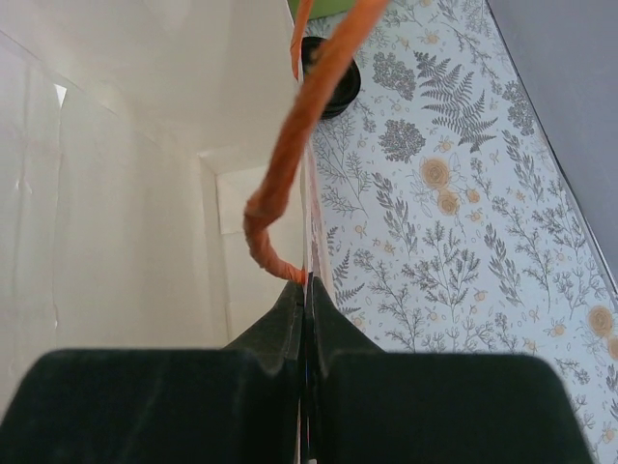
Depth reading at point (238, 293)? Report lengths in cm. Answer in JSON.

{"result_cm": 27.0}

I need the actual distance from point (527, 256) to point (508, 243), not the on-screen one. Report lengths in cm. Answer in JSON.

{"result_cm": 3.2}

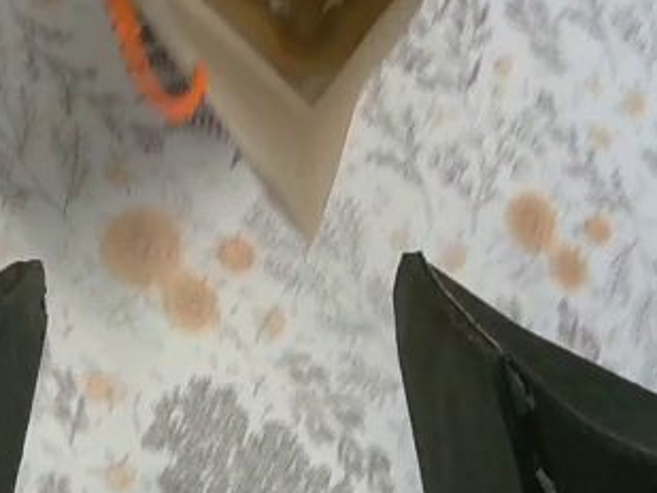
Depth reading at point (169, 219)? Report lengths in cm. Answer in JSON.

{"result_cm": 46.5}

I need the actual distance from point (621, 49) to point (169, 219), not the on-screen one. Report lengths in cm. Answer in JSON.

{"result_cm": 37.1}

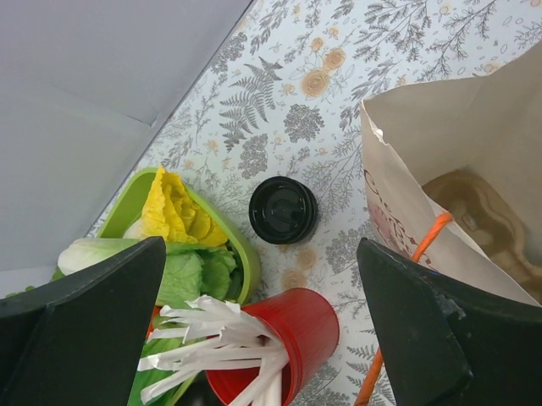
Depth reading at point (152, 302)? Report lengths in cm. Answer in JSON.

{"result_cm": 13.7}

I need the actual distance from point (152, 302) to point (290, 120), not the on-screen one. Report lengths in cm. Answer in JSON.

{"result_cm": 40.2}

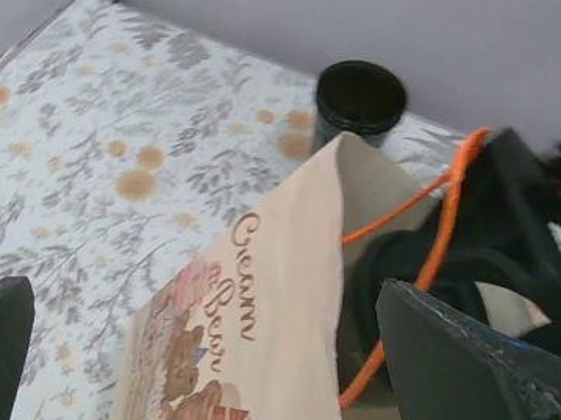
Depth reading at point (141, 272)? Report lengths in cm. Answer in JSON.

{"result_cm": 57.0}

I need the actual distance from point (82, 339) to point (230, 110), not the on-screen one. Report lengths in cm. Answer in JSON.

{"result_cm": 31.8}

